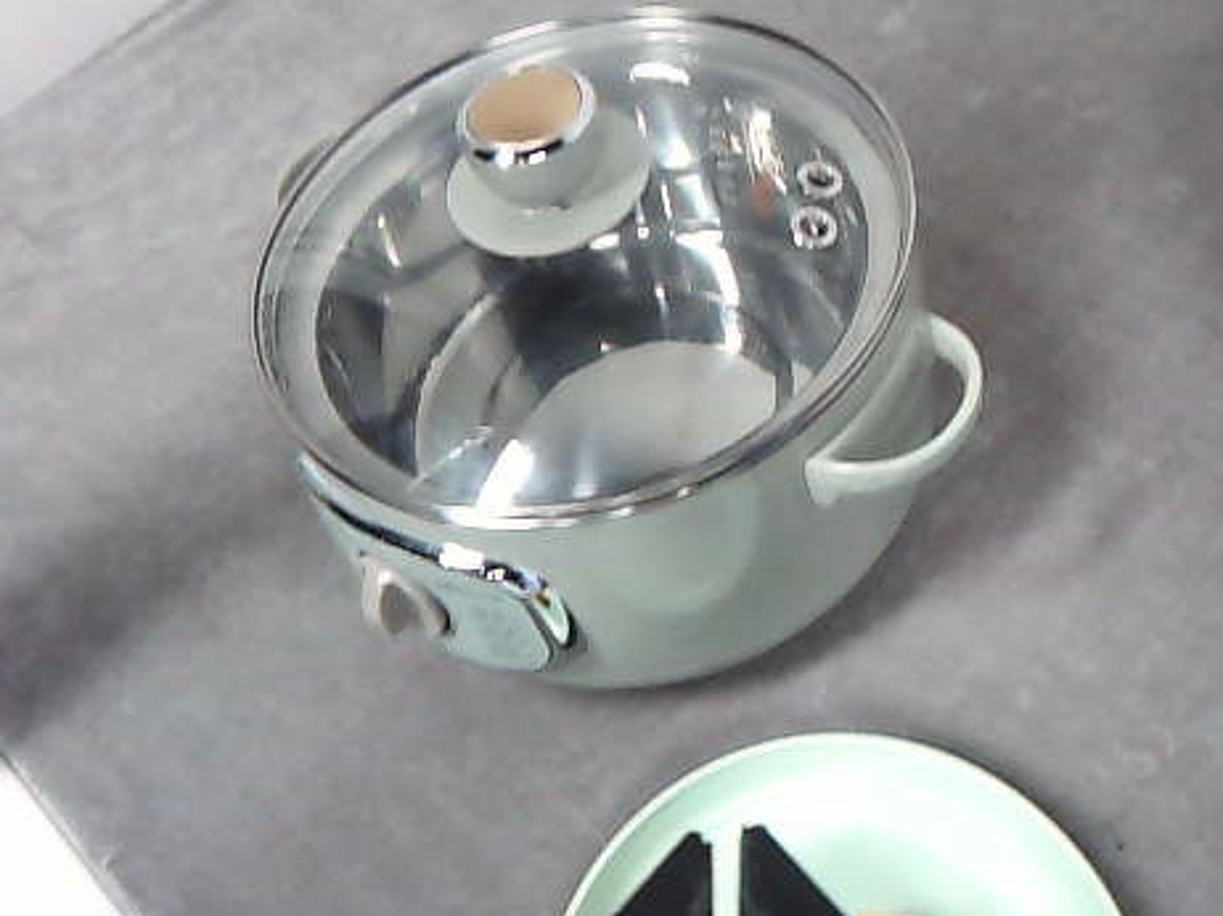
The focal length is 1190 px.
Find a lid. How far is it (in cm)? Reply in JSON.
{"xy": [467, 342], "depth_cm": 53.3}
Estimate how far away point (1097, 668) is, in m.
0.464
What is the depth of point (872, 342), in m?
0.391
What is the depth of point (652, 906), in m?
0.106
